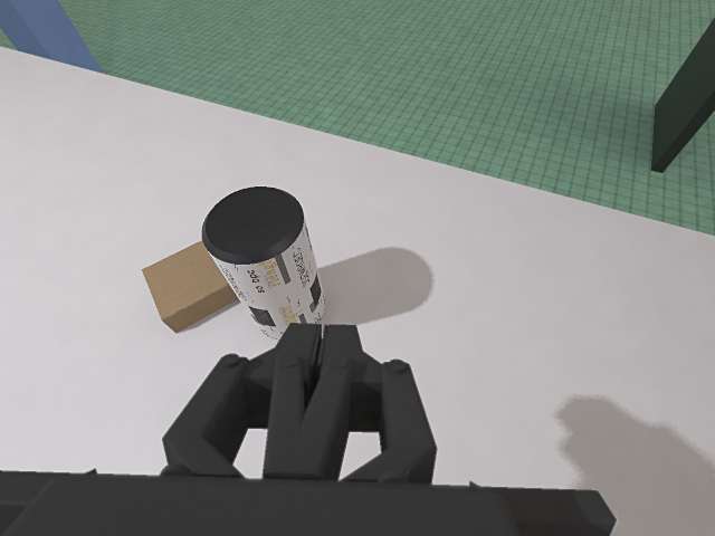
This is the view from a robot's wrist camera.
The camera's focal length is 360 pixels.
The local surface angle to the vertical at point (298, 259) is 0°.
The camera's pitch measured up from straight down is 35°.
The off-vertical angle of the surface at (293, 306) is 0°.
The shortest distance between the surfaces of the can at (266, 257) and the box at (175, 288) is 0.5 cm.
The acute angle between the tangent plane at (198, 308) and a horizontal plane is 89°.
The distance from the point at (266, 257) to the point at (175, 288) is 14.8 cm.
